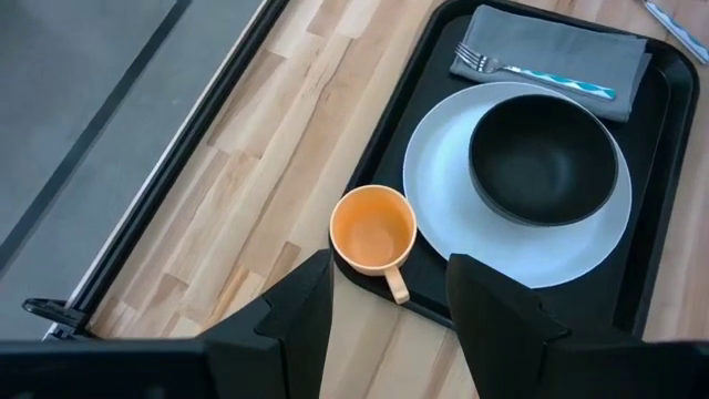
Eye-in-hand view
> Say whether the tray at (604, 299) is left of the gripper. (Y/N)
N
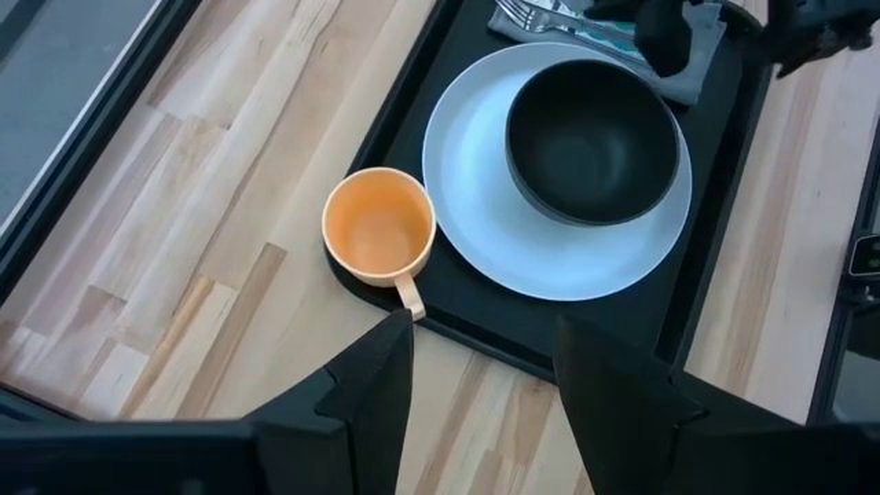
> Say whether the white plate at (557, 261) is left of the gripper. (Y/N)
N
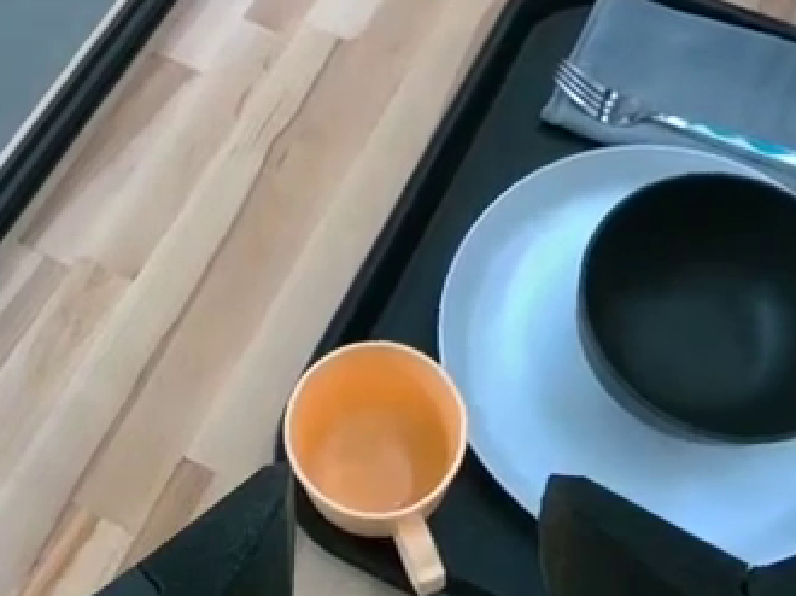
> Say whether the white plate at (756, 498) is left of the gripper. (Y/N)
N
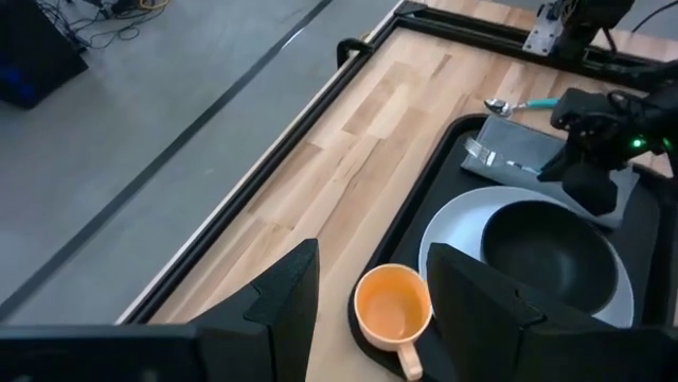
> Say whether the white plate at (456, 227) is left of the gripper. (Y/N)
N
